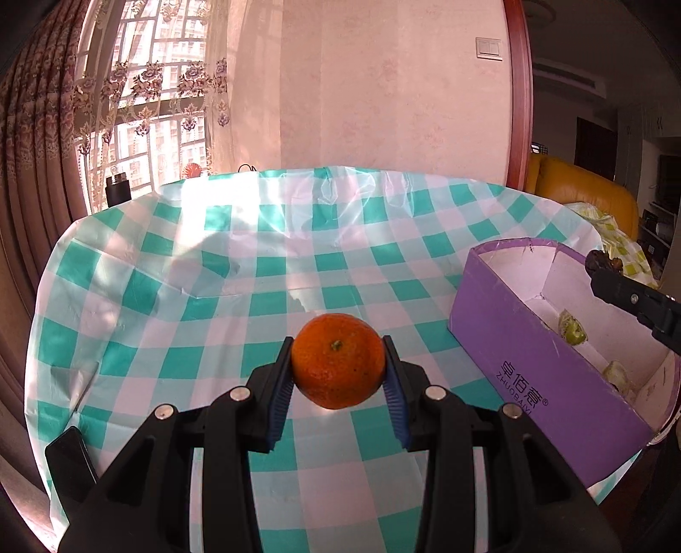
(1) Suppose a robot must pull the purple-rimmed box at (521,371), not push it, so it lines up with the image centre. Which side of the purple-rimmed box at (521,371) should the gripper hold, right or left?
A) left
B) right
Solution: A
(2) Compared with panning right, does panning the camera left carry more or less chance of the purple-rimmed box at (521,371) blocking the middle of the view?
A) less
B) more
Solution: A
